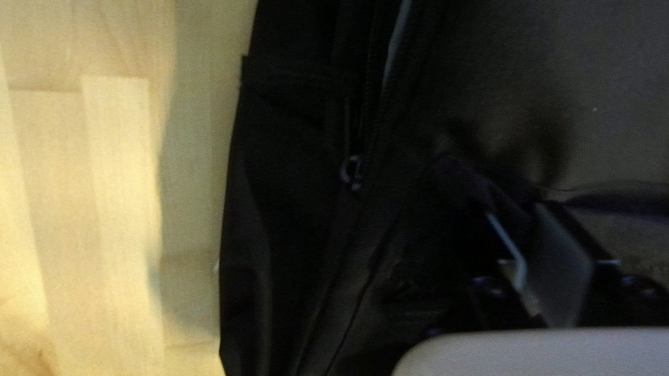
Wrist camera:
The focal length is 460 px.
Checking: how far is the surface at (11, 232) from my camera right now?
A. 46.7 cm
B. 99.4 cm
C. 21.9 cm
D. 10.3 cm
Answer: C.
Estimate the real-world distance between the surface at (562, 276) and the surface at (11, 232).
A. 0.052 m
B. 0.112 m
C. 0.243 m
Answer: C.
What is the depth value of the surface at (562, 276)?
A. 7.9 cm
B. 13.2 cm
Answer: B.
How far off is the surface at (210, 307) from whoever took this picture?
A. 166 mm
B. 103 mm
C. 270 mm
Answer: C.
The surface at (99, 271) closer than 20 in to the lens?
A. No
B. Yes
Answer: B.
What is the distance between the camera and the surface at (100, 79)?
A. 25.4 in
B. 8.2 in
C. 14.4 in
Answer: B.
